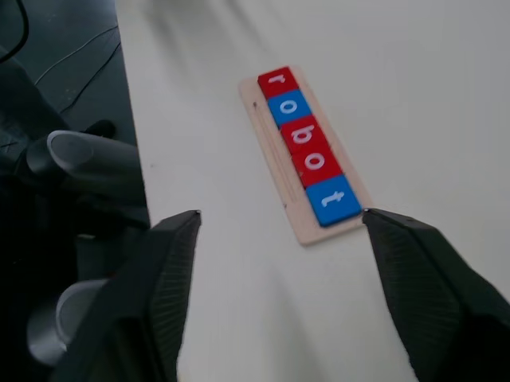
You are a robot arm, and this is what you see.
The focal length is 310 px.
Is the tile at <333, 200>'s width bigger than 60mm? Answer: nope
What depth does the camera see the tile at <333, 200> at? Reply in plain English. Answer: Somewhere near 231mm.
